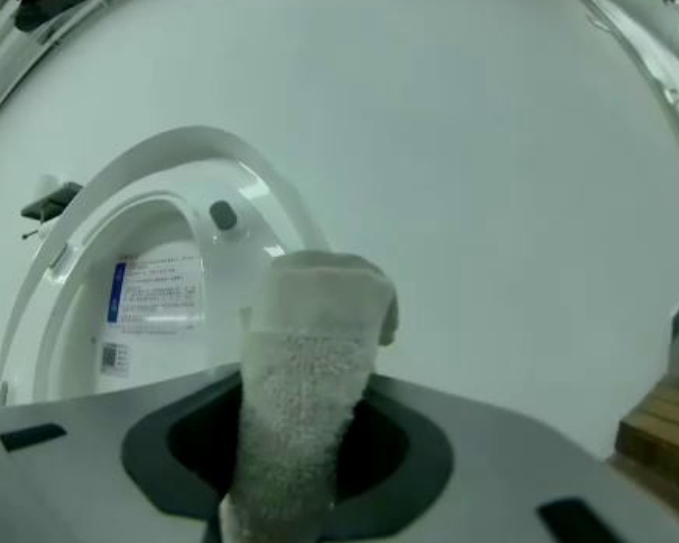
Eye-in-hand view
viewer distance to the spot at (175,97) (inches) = 15.8
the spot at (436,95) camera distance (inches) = 16.5
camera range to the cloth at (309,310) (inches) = 3.0
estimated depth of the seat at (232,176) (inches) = 9.9
